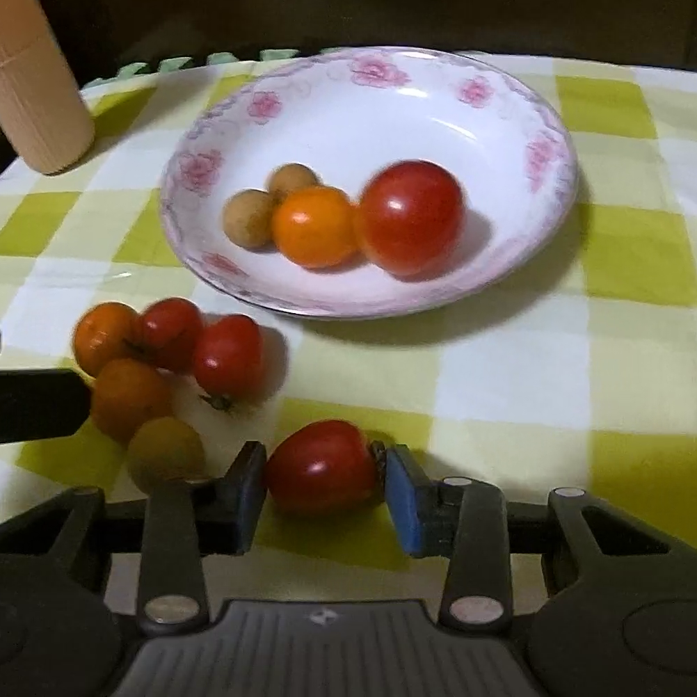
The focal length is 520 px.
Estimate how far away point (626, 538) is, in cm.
7.2
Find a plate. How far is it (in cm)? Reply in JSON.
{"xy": [347, 114], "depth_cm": 26.4}
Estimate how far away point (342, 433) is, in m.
0.135
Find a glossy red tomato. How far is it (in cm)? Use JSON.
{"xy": [227, 366], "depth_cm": 18.2}
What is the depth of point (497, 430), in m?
0.169
